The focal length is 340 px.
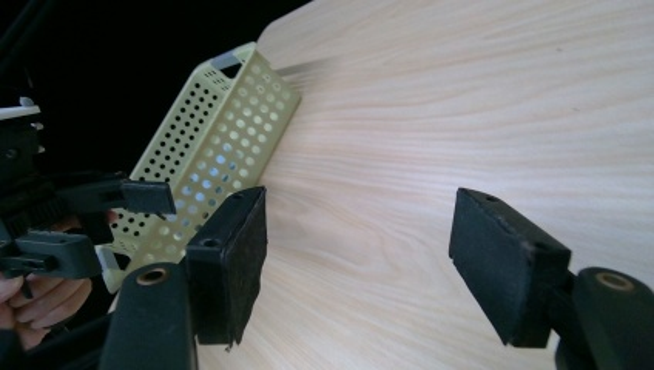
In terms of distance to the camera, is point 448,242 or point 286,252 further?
point 286,252

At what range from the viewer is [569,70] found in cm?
19.3

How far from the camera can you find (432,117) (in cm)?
25.0

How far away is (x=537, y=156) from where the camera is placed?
0.607ft

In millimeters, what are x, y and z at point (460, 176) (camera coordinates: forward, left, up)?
(212, -85, 5)

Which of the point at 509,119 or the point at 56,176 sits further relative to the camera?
the point at 56,176

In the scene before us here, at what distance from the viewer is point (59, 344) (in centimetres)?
5.8

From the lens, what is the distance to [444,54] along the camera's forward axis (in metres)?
0.27

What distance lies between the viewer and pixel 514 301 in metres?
0.07

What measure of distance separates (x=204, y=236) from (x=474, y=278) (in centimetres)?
6.8

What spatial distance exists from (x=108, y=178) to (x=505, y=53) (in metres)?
0.30

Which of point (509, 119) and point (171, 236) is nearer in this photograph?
point (509, 119)

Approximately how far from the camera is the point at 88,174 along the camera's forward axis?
26.4cm

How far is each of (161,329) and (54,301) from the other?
0.834ft

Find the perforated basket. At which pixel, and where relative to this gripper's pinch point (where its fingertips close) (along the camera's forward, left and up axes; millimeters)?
[224, 122], offset (243, 117, 73)

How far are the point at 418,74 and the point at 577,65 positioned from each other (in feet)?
0.38

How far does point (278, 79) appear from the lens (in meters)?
0.39

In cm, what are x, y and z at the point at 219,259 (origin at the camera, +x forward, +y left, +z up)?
(6.6, 2.1, -1.5)
